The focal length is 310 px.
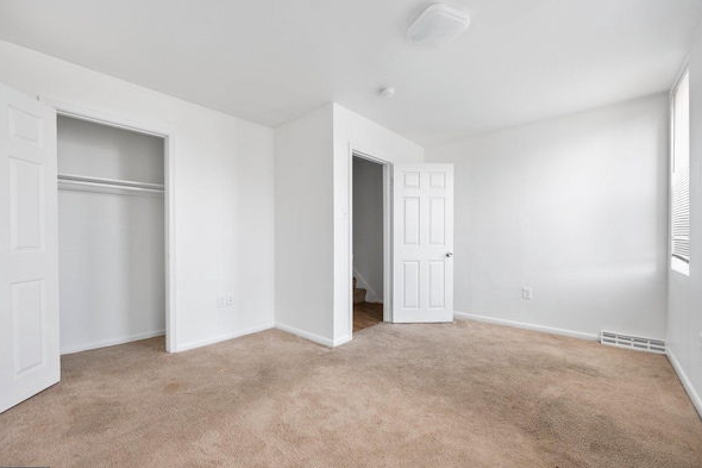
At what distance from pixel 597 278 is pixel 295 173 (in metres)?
3.34

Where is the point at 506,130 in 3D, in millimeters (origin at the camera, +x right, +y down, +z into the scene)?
(1882, -1251, 3824)

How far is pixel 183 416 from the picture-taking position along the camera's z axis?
1.84 meters

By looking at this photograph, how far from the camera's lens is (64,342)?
2795 mm

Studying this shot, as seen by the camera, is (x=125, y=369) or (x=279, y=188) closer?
(x=125, y=369)

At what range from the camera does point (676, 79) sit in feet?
8.62

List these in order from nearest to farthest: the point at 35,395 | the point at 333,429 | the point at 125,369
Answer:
the point at 333,429 → the point at 35,395 → the point at 125,369

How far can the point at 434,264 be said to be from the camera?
394 centimetres

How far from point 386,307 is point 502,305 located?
1.42m

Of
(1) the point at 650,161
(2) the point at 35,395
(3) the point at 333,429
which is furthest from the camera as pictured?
(1) the point at 650,161

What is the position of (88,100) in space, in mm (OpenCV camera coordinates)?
(-2042, -1035, 2433)

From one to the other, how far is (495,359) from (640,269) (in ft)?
5.58

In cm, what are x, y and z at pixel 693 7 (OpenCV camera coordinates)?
(195, -129, 182)

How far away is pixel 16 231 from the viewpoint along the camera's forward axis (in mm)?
1967

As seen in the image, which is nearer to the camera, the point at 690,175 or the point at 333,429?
the point at 333,429

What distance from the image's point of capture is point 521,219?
3.72 meters

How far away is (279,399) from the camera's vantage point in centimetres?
203

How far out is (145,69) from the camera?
8.03ft

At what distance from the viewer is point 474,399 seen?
2.04 meters

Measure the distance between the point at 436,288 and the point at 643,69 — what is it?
8.98 feet

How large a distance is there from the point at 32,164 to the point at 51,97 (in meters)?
0.56

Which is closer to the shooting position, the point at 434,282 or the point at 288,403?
the point at 288,403

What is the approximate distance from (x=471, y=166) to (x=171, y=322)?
12.6ft
